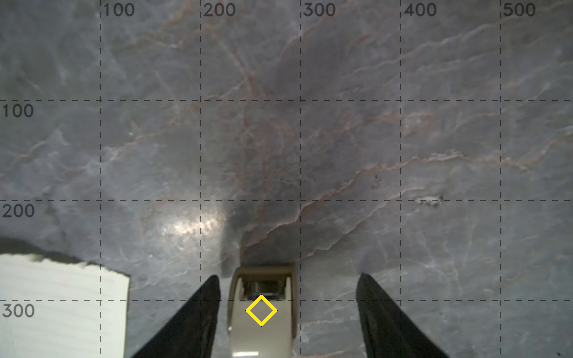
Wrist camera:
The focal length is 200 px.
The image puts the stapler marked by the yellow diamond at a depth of 7.5 centimeters.
